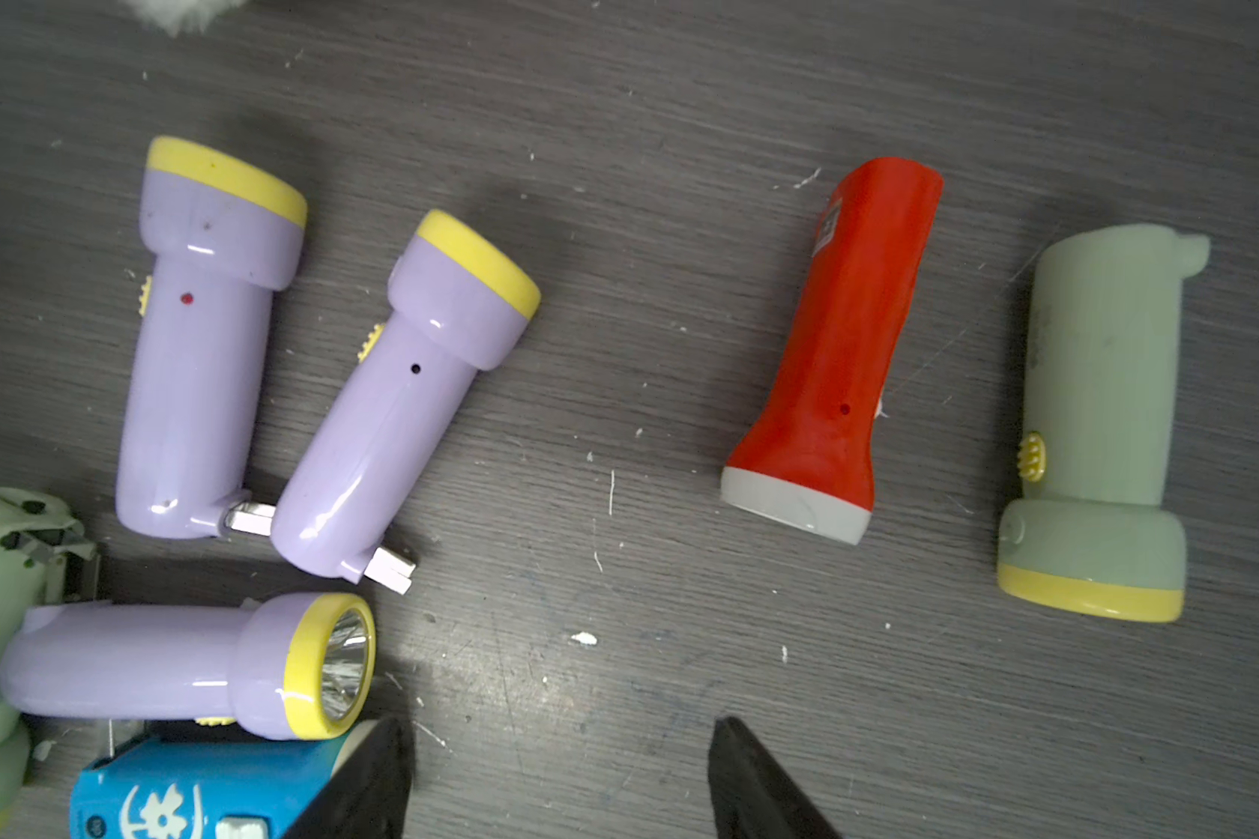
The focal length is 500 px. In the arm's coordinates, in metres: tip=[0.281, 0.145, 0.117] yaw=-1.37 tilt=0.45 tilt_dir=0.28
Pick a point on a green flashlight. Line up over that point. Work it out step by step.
Green flashlight: pixel (0, 538)
Going straight down, the gripper lands at: (583, 583)
Gap right in the image: about -0.198 m
Gap up in the image: about 0.021 m
Image right, in the arm's axes = (cos(yaw), sin(yaw)) = (cos(-1.37), sin(-1.37)) = (0.199, -0.980)
Image up, in the arm's axes = (-sin(yaw), cos(yaw)) = (0.980, 0.199)
Move = gap right * image right + gap up * image up = -0.198 * (0.199, -0.980) + 0.021 * (0.980, 0.199) = (-0.019, 0.198) m
Goal = tip + move = (0.281, 0.145) + (-0.019, 0.198) = (0.262, 0.343) m
Distance to move = sqrt((-0.019)^2 + 0.198^2) = 0.199 m
Lined up before the move (within 0.02 m)? 0.199 >= 0.02, so no
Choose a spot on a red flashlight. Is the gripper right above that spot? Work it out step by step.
Red flashlight: pixel (799, 466)
Going straight down, the gripper lands at: (583, 583)
Gap right in the image: about 0.069 m
Gap up in the image: about 0.046 m
Image right, in the arm's axes = (cos(yaw), sin(yaw)) = (cos(-1.37), sin(-1.37)) = (0.199, -0.980)
Image up, in the arm's axes = (-sin(yaw), cos(yaw)) = (0.980, 0.199)
Move = gap right * image right + gap up * image up = 0.069 * (0.199, -0.980) + 0.046 * (0.980, 0.199) = (0.059, -0.058) m
Goal = tip + move = (0.281, 0.145) + (0.059, -0.058) = (0.340, 0.087) m
Distance to move = sqrt(0.059^2 + (-0.058)^2) = 0.083 m
Lined up (within 0.02 m)? 0.083 >= 0.02, so no
